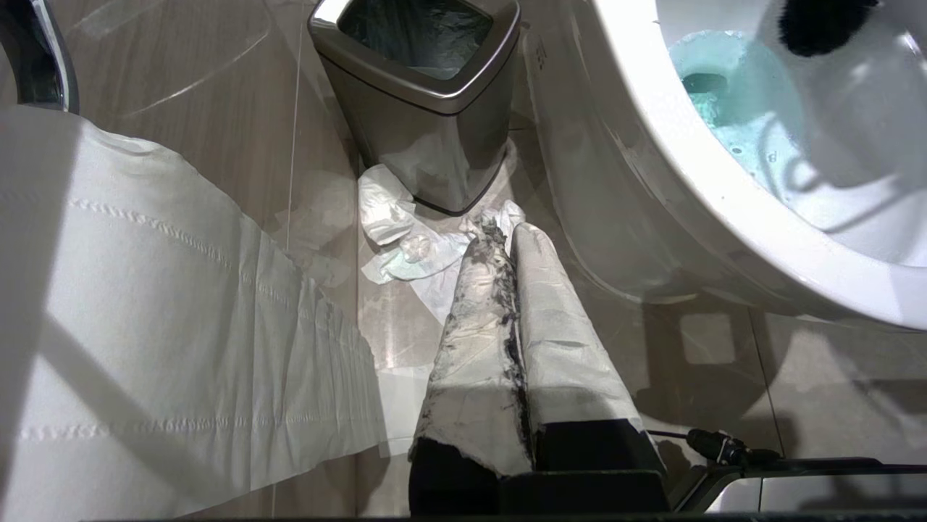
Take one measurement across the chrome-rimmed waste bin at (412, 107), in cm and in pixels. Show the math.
Actual span ≈ 23.8 cm
Endpoints: (341, 107), (510, 107)
Span in pixels = 510 - 341 = 169 px
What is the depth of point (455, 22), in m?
0.622
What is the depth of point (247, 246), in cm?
18.5
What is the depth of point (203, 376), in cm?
14.6
